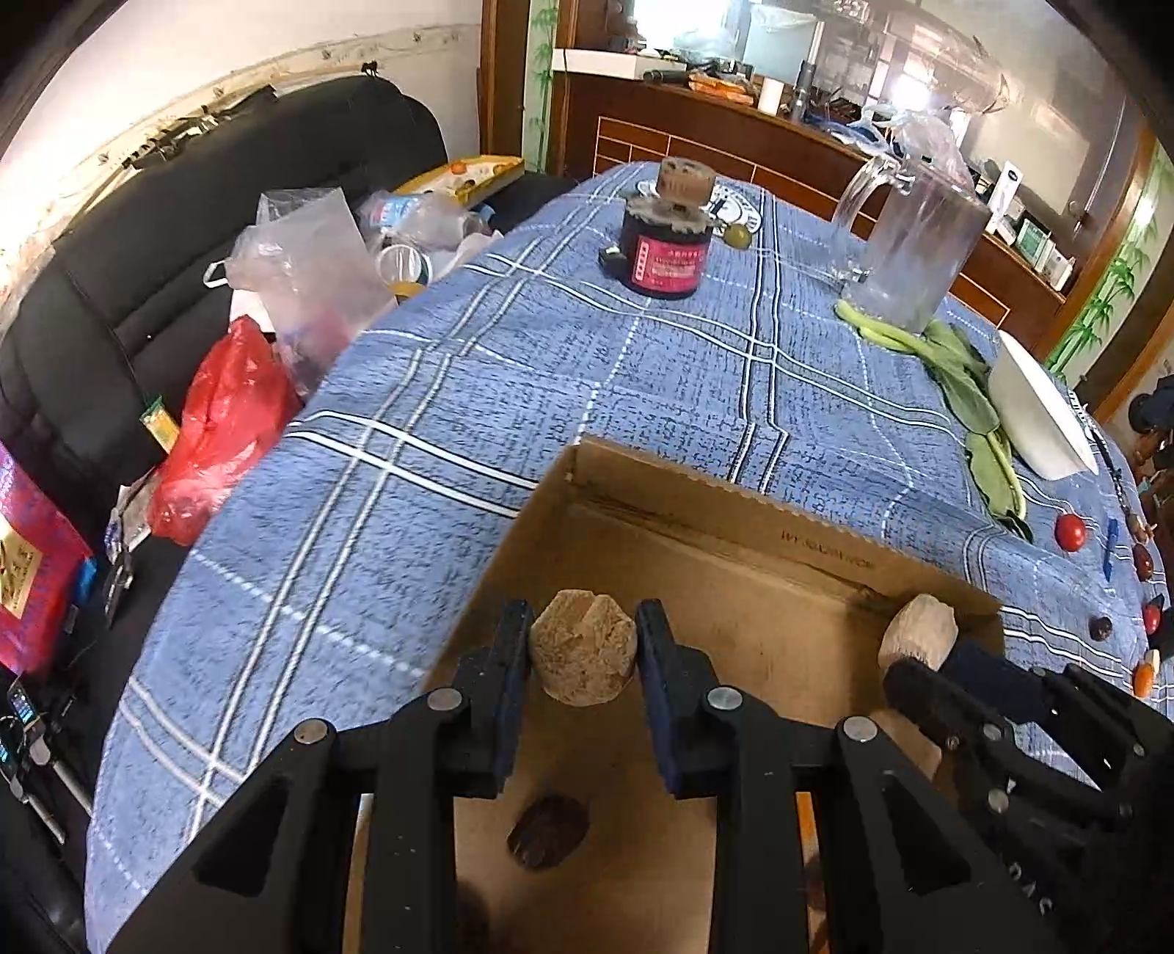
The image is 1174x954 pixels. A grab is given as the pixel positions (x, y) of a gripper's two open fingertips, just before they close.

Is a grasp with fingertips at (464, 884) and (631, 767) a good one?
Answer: Yes

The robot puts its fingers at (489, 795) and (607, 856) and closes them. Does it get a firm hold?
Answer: Yes

